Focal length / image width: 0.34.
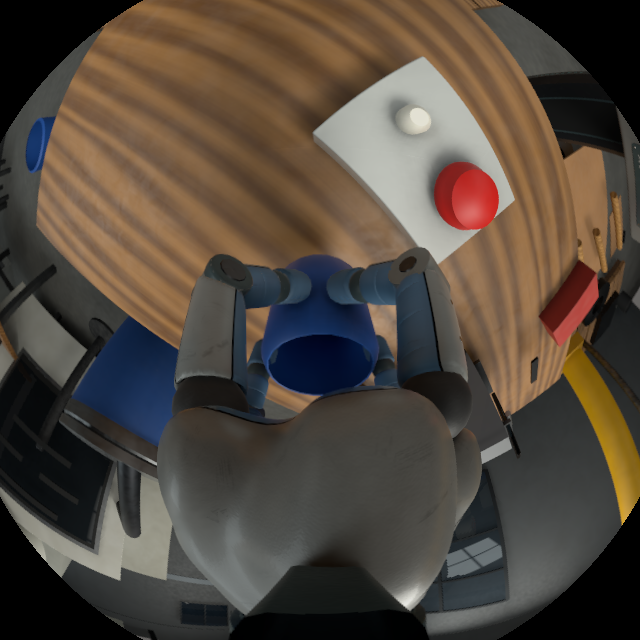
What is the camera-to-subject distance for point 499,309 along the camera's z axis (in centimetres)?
31.4

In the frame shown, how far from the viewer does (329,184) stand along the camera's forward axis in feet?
0.68

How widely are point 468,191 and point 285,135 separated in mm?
185

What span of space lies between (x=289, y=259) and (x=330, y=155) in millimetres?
134

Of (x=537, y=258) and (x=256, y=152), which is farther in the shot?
(x=537, y=258)

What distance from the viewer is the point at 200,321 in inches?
2.39

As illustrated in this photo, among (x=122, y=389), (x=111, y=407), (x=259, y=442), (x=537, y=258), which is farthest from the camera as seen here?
(x=122, y=389)

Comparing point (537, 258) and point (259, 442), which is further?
point (537, 258)

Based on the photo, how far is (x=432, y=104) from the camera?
0.11 m

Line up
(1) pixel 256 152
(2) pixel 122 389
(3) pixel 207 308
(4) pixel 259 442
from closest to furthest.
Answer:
(4) pixel 259 442 < (3) pixel 207 308 < (1) pixel 256 152 < (2) pixel 122 389

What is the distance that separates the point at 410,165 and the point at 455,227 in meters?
0.07

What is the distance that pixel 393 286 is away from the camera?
0.292 feet

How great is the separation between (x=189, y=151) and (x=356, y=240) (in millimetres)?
232

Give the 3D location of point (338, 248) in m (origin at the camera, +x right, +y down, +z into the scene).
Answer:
(0.022, -0.086, 0.256)

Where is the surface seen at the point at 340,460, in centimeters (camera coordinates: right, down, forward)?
(0.3, 2.0, 2.6)

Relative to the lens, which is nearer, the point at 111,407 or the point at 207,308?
the point at 207,308

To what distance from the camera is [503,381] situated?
477 millimetres

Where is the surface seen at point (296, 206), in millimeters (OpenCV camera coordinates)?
(-26, -127, 224)

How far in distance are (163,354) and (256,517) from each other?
1.02 m

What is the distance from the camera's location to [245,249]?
0.833 feet

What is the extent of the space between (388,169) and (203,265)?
0.820 feet

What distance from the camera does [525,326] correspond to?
13.49 inches

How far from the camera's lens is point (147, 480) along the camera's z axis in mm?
2500
